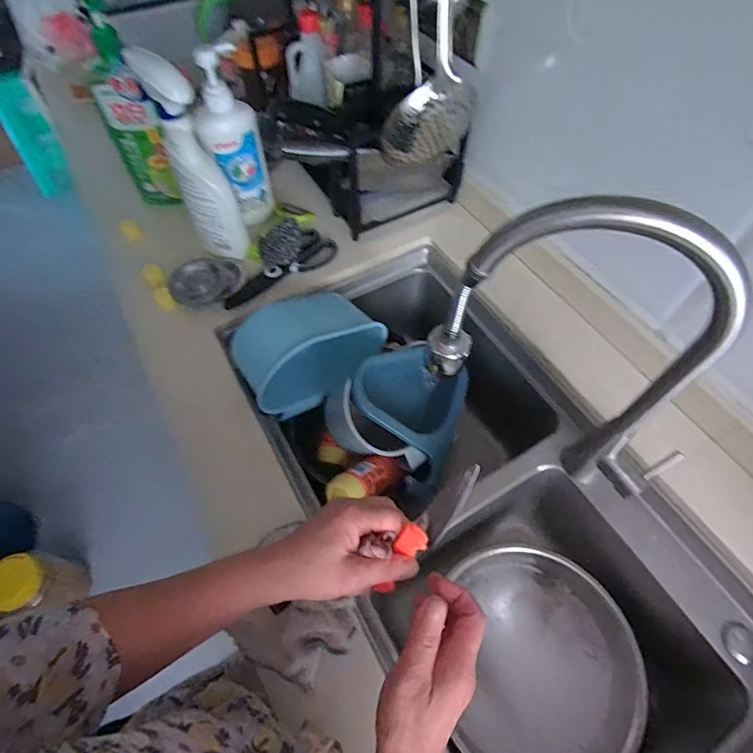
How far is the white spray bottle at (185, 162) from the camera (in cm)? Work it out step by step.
Endpoints: (149, 50), (239, 261)
Real size ≈ 30.9 cm
Size in pixels = √((239 - 149)² + (261 - 50)²) = 229 px
Focal length ≈ 440 px
Distance from the camera = focal length × real size / size in pixels = 440 × 30.9 / 229 = 59.4 cm
